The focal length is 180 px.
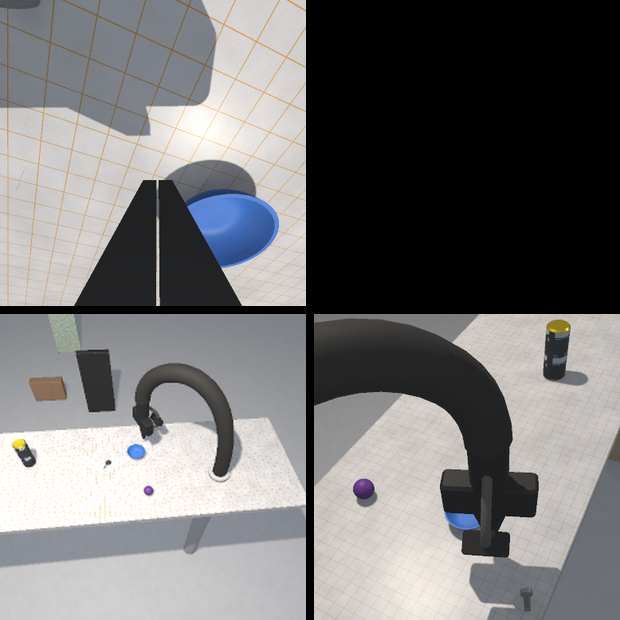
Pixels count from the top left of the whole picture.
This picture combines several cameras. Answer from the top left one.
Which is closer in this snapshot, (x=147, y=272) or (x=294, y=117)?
(x=147, y=272)

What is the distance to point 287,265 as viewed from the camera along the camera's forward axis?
0.19 meters

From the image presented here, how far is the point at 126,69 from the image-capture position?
0.10 meters

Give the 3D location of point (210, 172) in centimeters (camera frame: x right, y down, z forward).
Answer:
(4.2, 1.4, 13.5)

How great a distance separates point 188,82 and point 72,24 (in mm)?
65

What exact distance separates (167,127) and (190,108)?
0.70 inches

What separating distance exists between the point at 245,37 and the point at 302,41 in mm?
31

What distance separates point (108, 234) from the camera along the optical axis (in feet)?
0.55

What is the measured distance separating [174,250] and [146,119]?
0.08 meters

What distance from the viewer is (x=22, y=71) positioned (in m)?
0.10

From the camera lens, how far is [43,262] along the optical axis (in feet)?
0.62

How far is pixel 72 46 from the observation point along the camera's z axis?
9.6 cm

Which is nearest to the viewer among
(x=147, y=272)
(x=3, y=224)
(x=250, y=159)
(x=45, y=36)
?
(x=147, y=272)

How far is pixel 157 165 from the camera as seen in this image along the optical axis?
13.2 centimetres

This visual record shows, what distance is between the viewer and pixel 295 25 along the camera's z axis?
0.09m

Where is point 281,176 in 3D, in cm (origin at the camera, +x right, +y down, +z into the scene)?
(9.8, 1.8, 13.6)

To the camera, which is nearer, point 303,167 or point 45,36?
point 45,36
